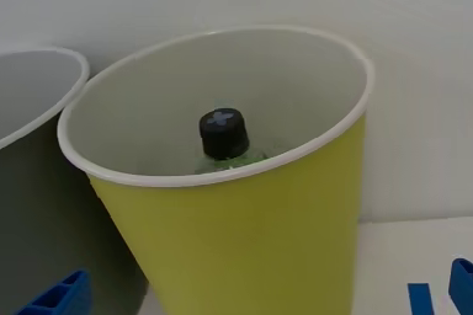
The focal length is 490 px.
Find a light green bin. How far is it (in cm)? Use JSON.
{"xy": [243, 261], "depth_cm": 28.4}
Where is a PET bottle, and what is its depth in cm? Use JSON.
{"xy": [223, 140], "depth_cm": 30.1}
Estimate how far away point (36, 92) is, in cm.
43.9
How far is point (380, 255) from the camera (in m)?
0.478
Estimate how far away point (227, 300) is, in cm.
31.1
